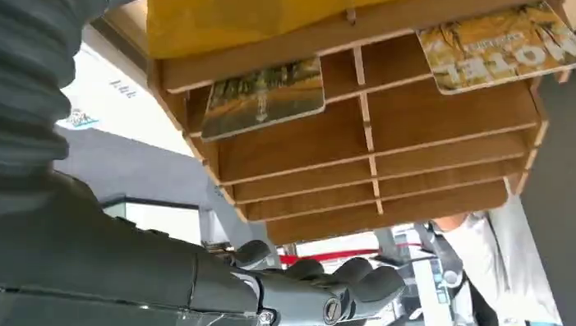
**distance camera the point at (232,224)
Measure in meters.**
1.50 m

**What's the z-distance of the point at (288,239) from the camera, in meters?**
0.29 m

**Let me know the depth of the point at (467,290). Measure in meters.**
1.64 m

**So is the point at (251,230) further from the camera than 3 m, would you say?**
no

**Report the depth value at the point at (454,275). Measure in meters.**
1.66 m

